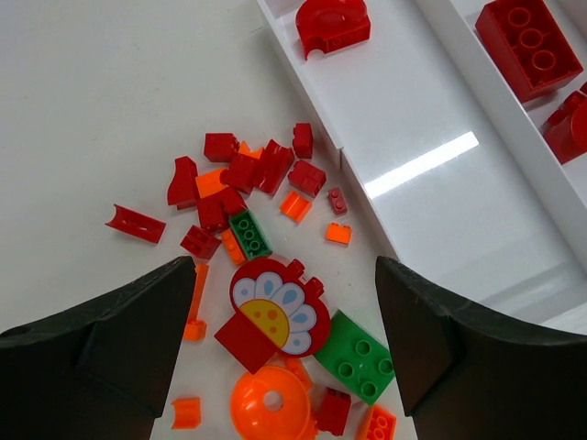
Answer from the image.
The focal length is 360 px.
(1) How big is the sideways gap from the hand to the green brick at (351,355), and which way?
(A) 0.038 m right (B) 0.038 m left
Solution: A
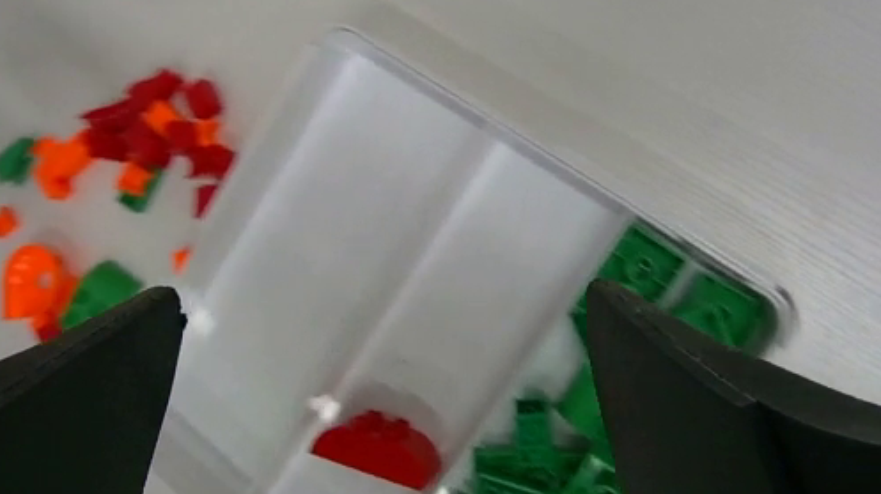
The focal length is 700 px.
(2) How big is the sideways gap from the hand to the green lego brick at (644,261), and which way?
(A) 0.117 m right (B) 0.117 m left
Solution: A
